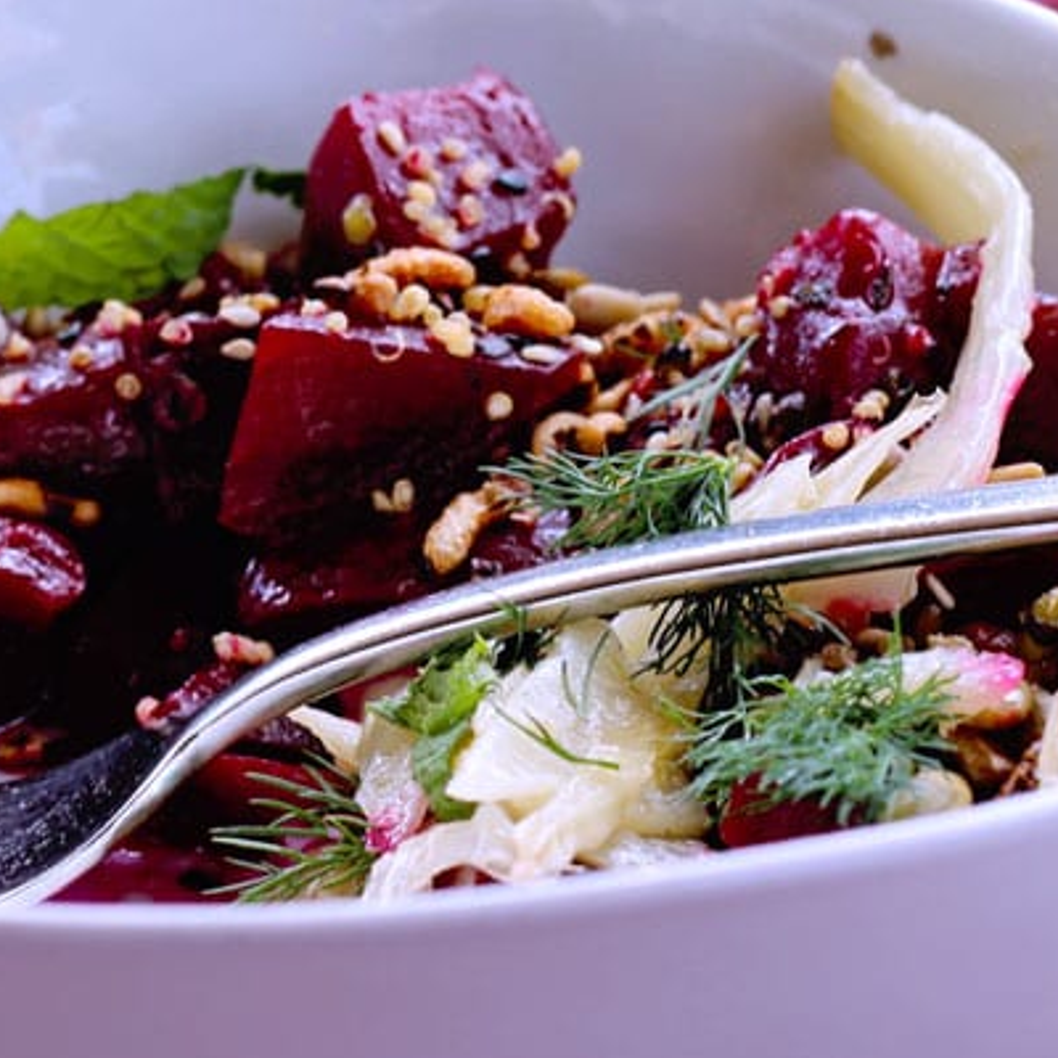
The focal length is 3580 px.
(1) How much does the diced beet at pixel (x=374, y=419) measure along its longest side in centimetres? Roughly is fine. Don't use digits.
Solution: three centimetres
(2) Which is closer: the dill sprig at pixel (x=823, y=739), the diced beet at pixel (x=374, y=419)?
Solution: the dill sprig
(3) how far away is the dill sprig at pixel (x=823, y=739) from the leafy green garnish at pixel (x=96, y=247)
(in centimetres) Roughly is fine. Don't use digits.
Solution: eleven centimetres
